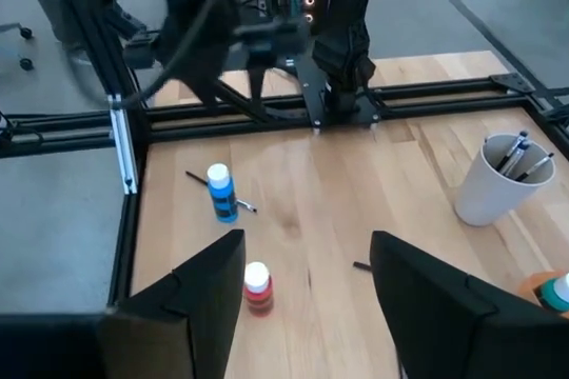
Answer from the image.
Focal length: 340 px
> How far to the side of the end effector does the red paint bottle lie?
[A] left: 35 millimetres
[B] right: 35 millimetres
A
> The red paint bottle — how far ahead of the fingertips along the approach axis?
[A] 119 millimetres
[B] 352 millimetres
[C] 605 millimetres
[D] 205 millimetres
D
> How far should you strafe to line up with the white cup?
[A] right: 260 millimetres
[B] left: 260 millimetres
A
